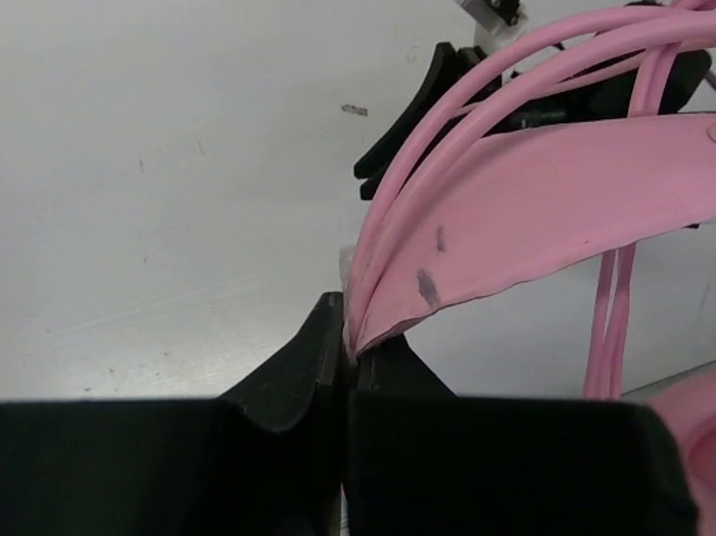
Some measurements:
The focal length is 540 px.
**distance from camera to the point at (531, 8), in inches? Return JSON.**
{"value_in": 26.4}

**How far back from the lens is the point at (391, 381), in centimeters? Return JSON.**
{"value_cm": 8.9}

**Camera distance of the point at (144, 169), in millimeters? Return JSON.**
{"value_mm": 573}

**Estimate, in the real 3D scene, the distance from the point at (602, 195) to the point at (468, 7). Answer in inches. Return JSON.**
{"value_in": 10.8}

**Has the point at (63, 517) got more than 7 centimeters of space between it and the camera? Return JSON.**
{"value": false}

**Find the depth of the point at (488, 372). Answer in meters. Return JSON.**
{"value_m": 0.554}

